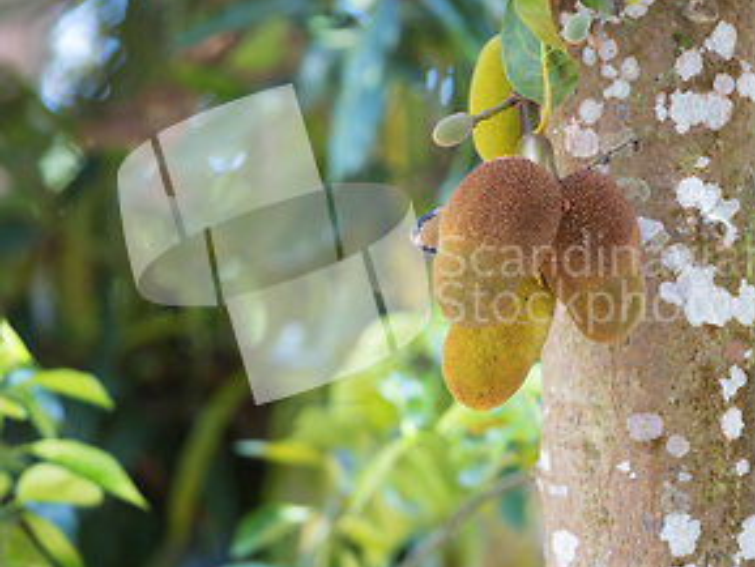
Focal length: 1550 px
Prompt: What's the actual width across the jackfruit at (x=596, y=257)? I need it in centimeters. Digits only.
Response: 6.7

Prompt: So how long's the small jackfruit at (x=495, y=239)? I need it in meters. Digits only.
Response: 0.119

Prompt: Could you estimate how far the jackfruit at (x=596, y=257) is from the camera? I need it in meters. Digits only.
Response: 1.051

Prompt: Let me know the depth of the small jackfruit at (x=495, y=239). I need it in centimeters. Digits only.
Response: 102.5

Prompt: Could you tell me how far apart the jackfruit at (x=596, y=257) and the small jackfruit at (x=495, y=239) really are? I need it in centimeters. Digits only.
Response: 7.6

